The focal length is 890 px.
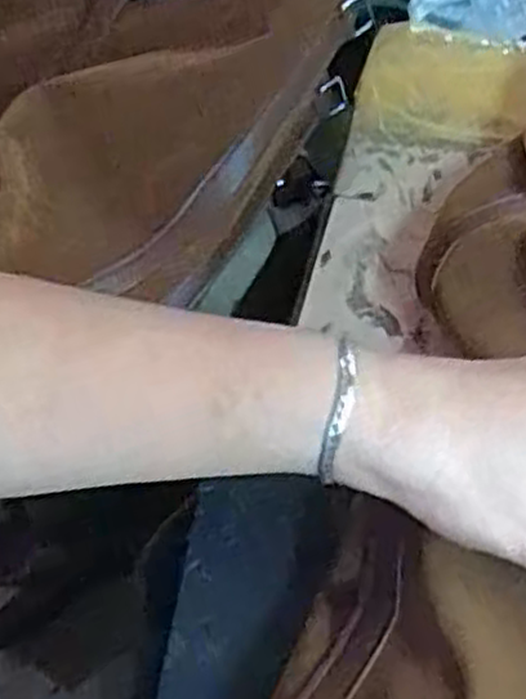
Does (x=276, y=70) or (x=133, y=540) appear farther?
(x=133, y=540)

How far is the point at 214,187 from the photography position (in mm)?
483

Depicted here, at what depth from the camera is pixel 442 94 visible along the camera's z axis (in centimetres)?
55.5

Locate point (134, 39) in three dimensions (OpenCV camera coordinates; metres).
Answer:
(-0.078, -0.189, 0.533)

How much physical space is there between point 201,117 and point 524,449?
0.293m

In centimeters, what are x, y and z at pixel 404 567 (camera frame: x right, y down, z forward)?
(5.4, 8.2, 34.4)

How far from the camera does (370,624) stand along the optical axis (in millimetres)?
342

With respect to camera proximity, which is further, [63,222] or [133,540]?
[133,540]

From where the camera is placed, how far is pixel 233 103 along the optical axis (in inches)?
19.35

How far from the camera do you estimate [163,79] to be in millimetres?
493

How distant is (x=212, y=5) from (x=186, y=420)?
0.325 metres

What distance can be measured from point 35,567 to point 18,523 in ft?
0.111

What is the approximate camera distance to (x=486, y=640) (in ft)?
1.027

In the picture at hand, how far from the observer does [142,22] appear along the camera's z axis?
20.85 inches

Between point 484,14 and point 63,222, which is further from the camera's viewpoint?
point 484,14

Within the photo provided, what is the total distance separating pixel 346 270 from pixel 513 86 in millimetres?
183

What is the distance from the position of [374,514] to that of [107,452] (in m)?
0.126

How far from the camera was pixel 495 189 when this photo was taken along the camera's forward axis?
0.486 m

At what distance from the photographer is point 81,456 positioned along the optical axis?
0.295 m

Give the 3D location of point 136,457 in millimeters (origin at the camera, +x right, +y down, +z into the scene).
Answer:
(-40, 34, 297)

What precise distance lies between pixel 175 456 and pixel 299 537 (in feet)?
0.362
